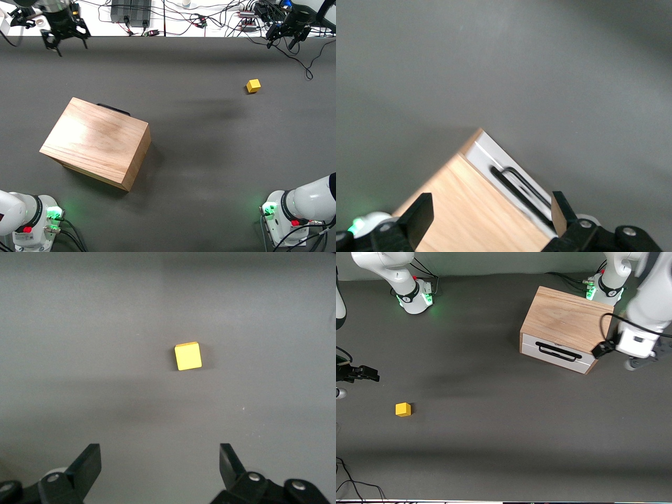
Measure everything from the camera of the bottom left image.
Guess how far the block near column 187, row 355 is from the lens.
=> Estimated at 41.8 cm.
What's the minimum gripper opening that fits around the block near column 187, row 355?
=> Something like 5.3 cm.
